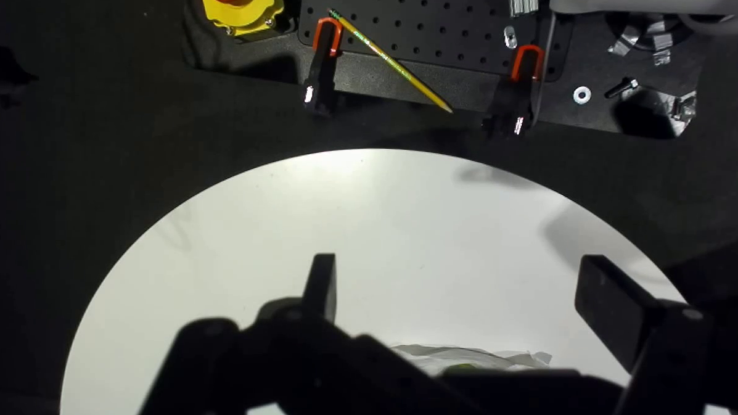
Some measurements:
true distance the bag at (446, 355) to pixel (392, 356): 0.53 meters
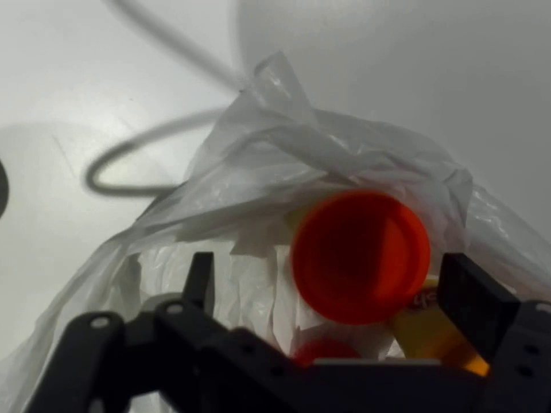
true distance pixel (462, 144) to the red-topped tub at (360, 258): 0.09 meters
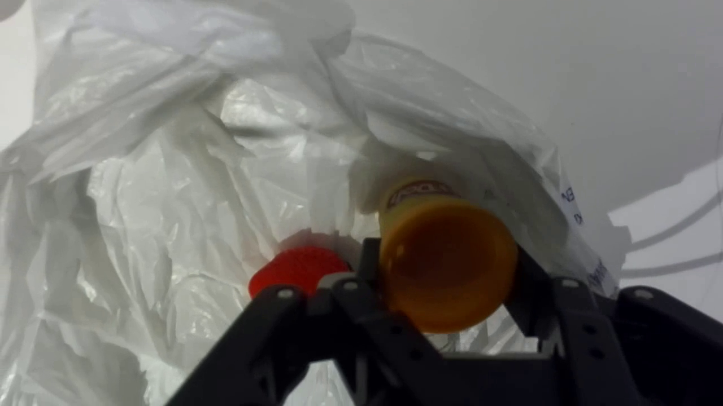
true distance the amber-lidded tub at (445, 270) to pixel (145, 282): 0.15 meters
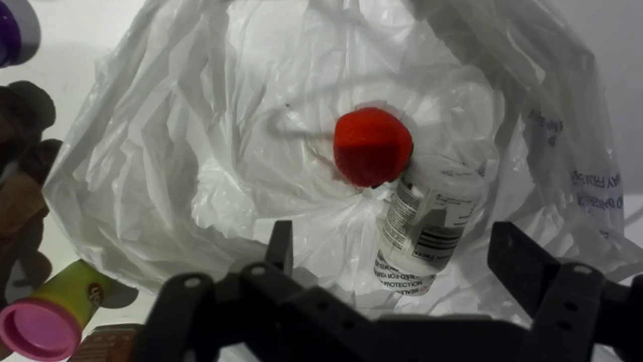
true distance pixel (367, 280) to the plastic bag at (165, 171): 0.16 meters
